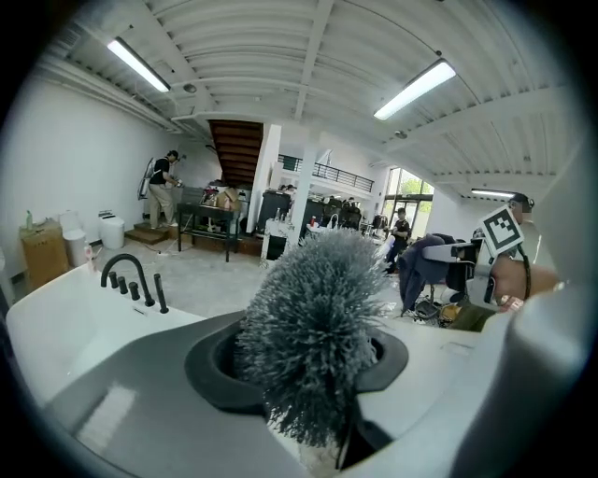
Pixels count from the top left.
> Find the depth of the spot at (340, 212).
approximately 3.07 m
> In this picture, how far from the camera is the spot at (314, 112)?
approximately 2.04 m
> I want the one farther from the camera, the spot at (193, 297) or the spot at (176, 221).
the spot at (176, 221)
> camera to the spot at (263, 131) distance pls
approximately 2.62 m
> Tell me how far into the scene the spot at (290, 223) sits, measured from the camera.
approximately 2.39 m
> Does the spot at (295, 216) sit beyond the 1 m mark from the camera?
yes
